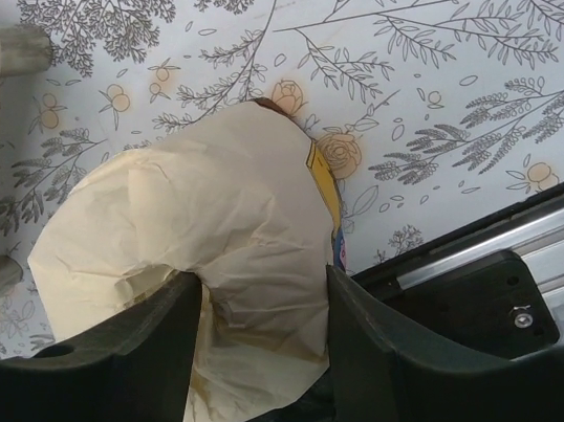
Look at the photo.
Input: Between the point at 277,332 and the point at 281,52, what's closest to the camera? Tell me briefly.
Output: It's the point at 277,332.
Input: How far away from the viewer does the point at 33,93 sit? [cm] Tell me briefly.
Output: 23.0 centimeters.
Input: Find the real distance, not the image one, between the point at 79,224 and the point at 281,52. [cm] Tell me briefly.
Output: Just about 12.9 centimeters.
